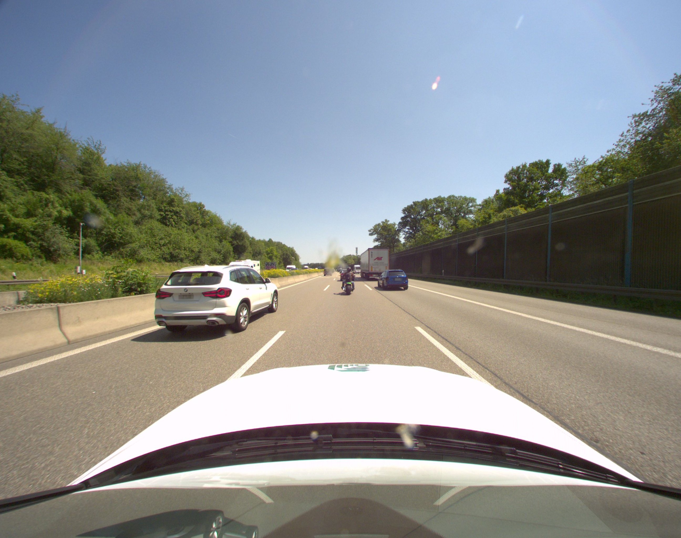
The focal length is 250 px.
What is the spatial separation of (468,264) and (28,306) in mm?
26254

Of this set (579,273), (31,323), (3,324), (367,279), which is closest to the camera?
(3,324)

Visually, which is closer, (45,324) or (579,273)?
(45,324)

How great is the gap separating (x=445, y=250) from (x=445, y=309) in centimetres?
2211

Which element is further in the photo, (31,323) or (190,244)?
(190,244)

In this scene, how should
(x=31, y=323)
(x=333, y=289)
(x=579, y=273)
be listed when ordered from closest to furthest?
(x=31, y=323) < (x=579, y=273) < (x=333, y=289)

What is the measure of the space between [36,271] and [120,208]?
73.8 feet

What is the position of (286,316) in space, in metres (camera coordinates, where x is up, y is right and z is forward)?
(-1.59, -1.92, 8.33)

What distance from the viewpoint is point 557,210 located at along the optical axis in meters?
14.1

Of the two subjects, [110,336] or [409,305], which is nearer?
[110,336]

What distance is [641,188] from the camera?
10.2 m

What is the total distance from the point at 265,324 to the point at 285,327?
2.43 ft

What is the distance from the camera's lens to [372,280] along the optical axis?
104 ft

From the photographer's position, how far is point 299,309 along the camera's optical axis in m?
9.81

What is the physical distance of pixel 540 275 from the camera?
15297mm

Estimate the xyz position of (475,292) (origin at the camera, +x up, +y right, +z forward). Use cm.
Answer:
(-150, 798, 1564)

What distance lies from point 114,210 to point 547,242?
57.6m

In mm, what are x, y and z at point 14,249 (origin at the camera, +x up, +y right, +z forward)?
(1726, -32340, 24944)

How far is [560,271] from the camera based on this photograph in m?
13.8

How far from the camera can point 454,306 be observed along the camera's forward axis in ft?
32.9

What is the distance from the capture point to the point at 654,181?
31.9 feet

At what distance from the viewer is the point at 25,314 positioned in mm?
4823

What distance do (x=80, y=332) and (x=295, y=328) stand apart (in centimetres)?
471
